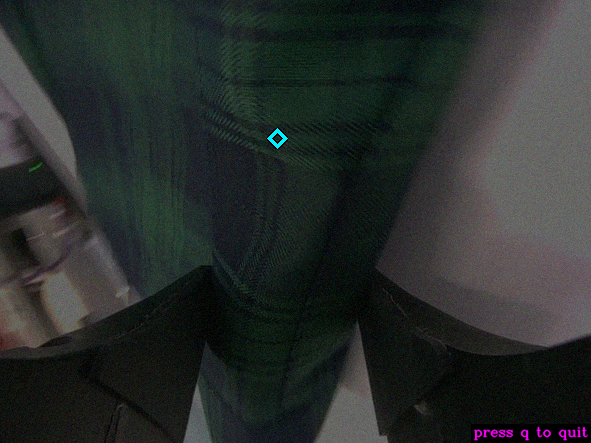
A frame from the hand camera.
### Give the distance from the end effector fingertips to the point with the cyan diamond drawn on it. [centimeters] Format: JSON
{"value_cm": 7.3}

